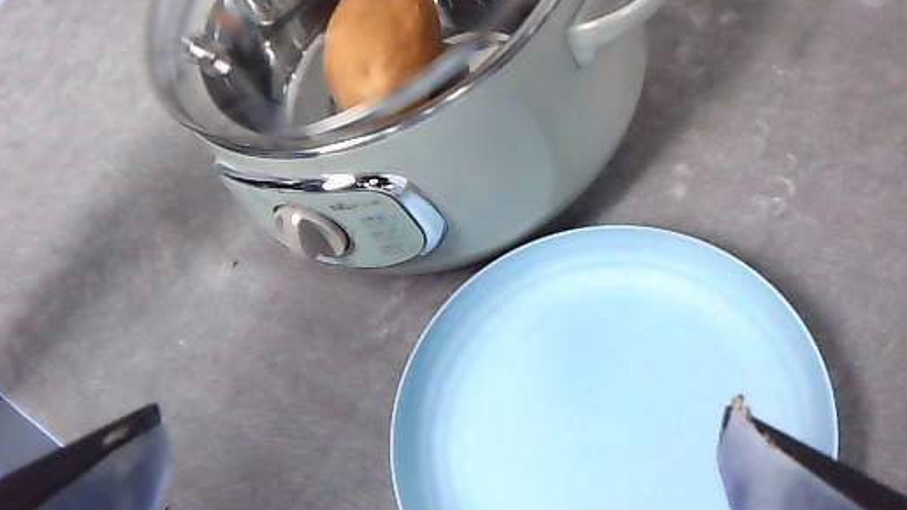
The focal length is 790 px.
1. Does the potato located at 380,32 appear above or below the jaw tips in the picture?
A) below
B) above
B) above
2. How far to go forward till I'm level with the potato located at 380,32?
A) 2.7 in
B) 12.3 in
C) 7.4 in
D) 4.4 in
B) 12.3 in
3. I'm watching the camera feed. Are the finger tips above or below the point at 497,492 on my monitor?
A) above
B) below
A) above
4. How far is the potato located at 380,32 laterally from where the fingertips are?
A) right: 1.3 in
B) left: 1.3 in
B) left: 1.3 in
